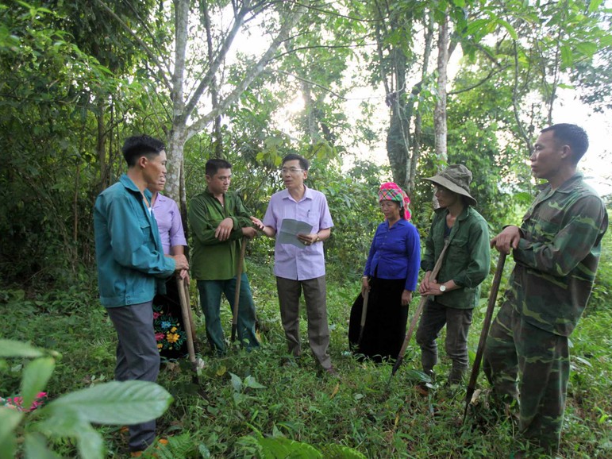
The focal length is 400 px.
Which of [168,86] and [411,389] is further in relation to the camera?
[168,86]

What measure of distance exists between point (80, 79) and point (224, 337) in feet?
9.34

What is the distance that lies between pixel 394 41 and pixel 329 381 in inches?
119

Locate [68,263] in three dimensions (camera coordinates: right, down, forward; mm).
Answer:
(-3034, 431, 5156)

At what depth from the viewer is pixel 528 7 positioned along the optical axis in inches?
106

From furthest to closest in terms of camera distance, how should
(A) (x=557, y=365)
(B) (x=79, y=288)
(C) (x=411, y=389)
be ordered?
1. (B) (x=79, y=288)
2. (C) (x=411, y=389)
3. (A) (x=557, y=365)

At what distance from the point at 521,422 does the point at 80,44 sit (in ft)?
18.2

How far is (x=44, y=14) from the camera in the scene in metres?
4.14

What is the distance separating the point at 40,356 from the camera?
509 millimetres

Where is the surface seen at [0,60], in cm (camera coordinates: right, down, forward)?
(-290, -160, 383)

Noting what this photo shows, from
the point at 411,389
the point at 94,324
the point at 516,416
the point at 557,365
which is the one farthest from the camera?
the point at 94,324

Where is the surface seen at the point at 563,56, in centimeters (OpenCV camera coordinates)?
(181, -122, 277)

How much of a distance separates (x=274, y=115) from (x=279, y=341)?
191 inches

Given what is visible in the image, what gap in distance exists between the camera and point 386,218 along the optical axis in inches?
151

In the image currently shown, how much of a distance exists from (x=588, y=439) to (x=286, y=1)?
5.05 m

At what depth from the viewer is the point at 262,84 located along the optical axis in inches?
263

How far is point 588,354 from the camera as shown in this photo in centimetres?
393

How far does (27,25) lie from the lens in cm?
350

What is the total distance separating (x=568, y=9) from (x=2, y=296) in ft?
20.8

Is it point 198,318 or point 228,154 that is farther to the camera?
point 228,154

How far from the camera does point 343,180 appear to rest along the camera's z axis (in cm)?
680

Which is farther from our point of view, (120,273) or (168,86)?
(168,86)

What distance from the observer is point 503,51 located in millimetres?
8373
